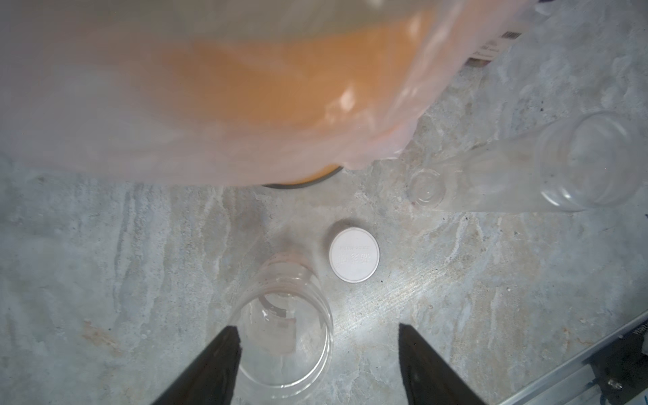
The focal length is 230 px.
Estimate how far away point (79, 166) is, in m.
0.263
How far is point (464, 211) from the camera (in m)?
0.304
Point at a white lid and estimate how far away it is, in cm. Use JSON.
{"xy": [354, 254], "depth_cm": 27.6}
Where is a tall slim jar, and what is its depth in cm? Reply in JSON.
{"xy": [561, 164], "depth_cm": 12.8}
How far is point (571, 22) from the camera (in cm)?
32.1
